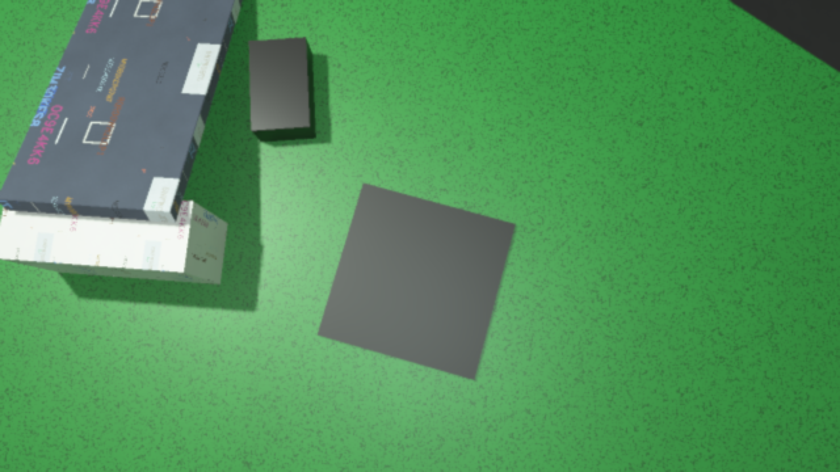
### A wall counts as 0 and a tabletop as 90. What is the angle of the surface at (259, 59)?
Approximately 90 degrees.

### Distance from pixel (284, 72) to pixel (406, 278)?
Approximately 15.7 centimetres.

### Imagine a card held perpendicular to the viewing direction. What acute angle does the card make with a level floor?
Approximately 10 degrees.

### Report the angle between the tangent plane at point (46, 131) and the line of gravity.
Approximately 69 degrees.

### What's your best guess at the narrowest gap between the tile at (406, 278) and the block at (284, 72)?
Approximately 4.6 centimetres.

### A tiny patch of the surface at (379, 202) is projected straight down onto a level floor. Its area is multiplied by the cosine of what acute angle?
Approximately 0 degrees.

